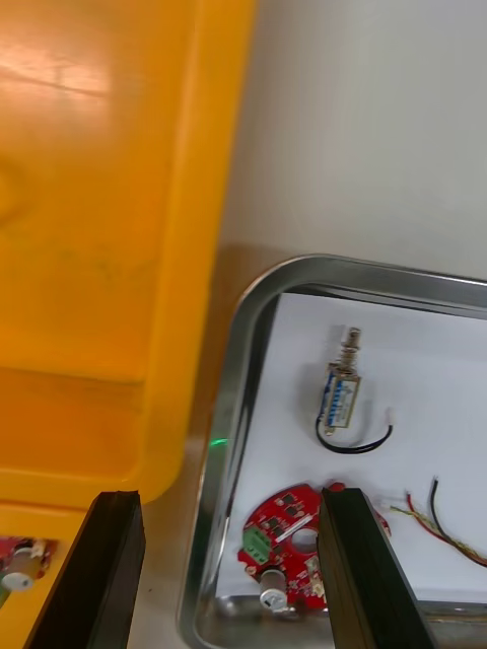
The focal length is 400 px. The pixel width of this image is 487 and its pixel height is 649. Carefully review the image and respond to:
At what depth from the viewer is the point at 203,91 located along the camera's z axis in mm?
111

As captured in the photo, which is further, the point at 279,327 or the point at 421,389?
the point at 421,389

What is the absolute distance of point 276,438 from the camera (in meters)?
0.227

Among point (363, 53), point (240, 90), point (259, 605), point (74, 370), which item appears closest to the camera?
point (240, 90)

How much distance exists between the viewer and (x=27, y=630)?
262 mm

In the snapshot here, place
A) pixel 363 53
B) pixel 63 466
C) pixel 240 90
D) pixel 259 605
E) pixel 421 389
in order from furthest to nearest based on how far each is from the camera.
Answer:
1. pixel 259 605
2. pixel 421 389
3. pixel 363 53
4. pixel 63 466
5. pixel 240 90

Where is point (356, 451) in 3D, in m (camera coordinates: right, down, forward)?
(0.073, 0.081, 0.235)

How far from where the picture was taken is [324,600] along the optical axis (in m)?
0.255

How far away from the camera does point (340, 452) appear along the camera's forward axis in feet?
0.765

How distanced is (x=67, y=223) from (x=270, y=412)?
0.141 meters

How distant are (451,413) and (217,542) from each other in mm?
162

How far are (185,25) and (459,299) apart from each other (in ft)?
0.543

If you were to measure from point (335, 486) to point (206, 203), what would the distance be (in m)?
0.194

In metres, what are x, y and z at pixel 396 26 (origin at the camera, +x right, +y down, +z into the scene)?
(0.070, -0.124, 0.169)

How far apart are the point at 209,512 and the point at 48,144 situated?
0.193 m

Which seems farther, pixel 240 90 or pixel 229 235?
pixel 229 235

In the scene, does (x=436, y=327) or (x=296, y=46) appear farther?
(x=436, y=327)

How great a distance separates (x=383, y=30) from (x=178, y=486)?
251mm

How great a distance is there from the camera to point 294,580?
254 millimetres

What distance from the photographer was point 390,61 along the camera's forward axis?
6.81 inches

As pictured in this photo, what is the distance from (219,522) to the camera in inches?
9.47

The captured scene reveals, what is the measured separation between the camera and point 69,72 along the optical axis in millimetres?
162

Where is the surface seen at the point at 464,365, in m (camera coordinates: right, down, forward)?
(0.130, 0.029, 0.224)
